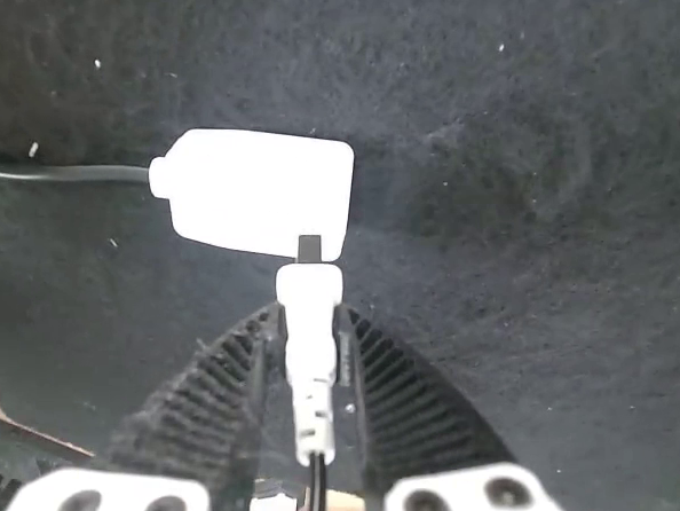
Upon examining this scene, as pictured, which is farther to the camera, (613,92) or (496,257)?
(496,257)

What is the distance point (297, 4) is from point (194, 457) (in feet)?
0.333

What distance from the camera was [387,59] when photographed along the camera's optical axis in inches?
5.15

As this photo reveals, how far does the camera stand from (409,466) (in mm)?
82

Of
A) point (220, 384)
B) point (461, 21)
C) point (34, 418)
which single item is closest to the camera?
point (220, 384)

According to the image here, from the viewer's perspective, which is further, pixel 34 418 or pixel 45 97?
pixel 34 418

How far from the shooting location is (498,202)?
0.154 m

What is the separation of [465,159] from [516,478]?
0.298 feet

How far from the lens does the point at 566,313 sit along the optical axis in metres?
0.179

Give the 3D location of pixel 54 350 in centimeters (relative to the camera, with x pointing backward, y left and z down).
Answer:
(-20.5, 11.2, 3.7)

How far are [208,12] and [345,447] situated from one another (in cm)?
18.1

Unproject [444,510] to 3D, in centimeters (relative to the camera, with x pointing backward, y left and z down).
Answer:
(-7.5, -1.5, 3.6)

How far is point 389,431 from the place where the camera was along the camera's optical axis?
0.090 metres

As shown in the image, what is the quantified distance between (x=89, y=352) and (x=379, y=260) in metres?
0.121

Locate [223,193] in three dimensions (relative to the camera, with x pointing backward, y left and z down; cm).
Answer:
(-13.6, 3.0, -1.6)

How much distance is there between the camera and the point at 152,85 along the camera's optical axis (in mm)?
138

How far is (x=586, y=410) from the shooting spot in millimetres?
209

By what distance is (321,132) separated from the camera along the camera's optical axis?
144 millimetres

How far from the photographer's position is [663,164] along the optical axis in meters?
0.144

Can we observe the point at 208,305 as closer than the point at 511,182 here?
No

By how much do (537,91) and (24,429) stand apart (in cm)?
25.5

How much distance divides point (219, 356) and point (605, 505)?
23.1 cm

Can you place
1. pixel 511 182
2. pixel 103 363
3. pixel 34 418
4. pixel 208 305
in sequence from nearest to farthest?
pixel 511 182 < pixel 208 305 < pixel 103 363 < pixel 34 418
